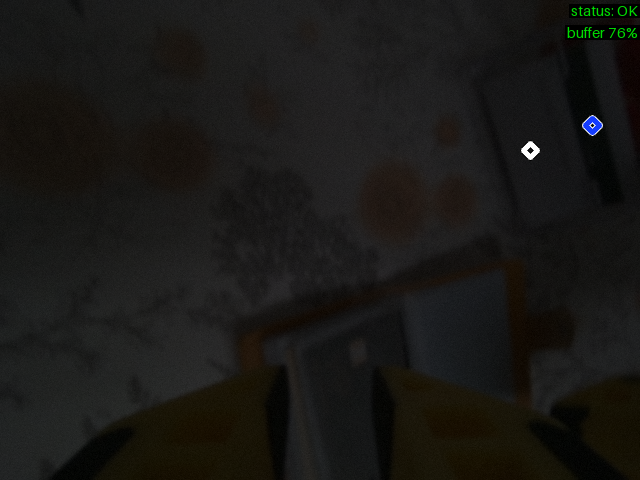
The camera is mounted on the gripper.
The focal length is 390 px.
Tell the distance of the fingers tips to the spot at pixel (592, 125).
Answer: 196 mm
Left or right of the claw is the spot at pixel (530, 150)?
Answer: right
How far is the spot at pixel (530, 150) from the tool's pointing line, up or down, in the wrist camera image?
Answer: 24 mm up
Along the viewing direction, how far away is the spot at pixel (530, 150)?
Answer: 212 mm
